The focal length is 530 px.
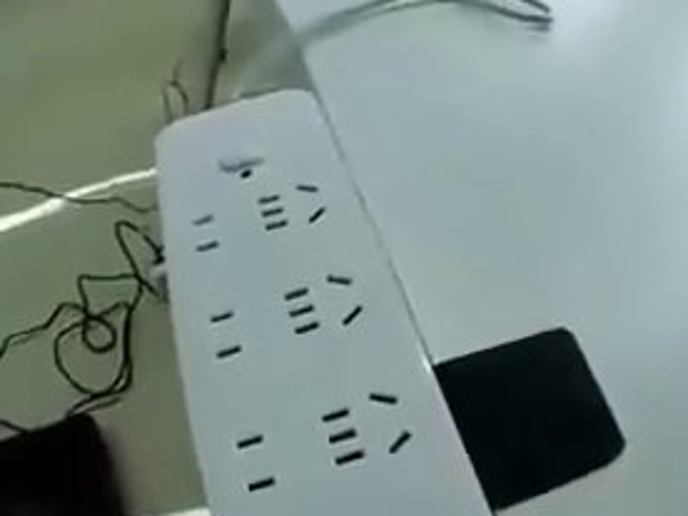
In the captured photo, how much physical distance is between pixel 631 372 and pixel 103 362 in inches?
39.38

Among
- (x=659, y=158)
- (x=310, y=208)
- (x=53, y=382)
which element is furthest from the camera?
(x=53, y=382)

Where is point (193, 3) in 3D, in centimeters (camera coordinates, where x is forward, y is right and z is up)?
(194.3, -63.1, 107.3)

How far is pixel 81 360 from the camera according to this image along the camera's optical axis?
961 millimetres

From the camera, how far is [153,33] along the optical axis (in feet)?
5.856

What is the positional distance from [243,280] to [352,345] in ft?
0.143

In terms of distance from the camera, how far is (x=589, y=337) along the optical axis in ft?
0.573

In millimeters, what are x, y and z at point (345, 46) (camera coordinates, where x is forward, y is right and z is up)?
(285, -1, 123)

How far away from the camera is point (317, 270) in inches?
6.75

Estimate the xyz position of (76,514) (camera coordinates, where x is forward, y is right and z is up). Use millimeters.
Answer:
(732, -469, -415)

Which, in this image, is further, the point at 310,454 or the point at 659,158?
the point at 659,158

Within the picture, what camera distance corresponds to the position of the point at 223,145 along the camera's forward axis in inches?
8.33

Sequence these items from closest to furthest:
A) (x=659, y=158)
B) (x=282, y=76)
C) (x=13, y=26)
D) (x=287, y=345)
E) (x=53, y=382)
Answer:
(x=287, y=345)
(x=659, y=158)
(x=282, y=76)
(x=53, y=382)
(x=13, y=26)

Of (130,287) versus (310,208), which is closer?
(310,208)

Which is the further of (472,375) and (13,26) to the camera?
(13,26)

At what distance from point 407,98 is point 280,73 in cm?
7.7

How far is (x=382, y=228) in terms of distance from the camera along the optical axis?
20.1 centimetres

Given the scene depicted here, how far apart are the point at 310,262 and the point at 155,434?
2.757 ft

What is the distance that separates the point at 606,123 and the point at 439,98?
0.311 feet

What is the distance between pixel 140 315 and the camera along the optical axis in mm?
1027

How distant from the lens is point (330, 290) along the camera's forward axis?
6.56 inches

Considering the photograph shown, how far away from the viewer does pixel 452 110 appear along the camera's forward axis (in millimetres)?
251

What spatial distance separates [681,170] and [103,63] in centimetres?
188.1
